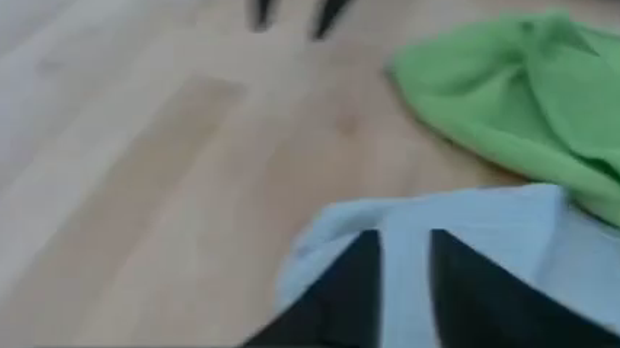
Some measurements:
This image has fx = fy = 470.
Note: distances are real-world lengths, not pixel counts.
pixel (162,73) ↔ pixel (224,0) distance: 115 millimeters
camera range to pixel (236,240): 285 millimeters
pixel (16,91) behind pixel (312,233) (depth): 97 millimeters
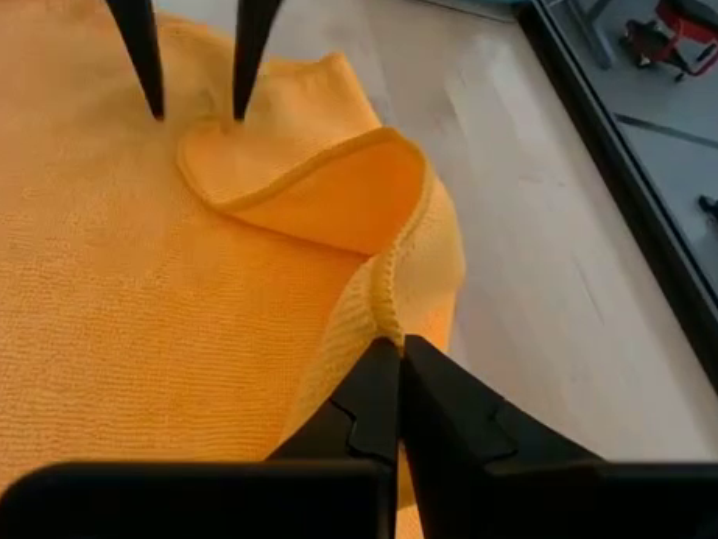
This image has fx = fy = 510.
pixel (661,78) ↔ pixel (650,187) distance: 3131 millimeters
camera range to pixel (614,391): 248 millimeters
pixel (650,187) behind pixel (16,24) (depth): 112 millimeters
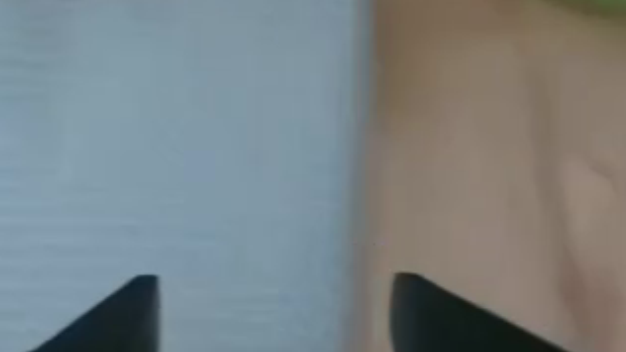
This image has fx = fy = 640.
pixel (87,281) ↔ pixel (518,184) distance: 135 millimeters
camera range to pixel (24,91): 243 millimeters
